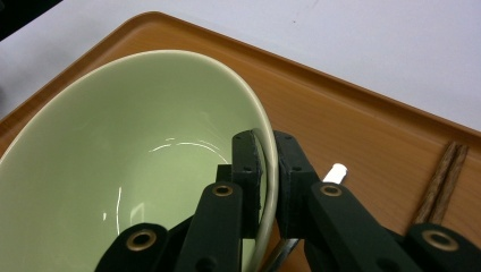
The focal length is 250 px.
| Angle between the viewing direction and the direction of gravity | 33° |
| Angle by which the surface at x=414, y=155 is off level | 0° |
